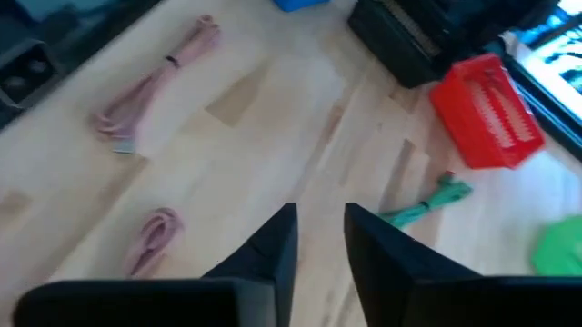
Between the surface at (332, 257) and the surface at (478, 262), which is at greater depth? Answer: The surface at (478, 262).
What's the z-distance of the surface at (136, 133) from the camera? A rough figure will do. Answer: Roughly 26 cm.
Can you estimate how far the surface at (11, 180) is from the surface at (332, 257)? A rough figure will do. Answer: Roughly 27 cm.
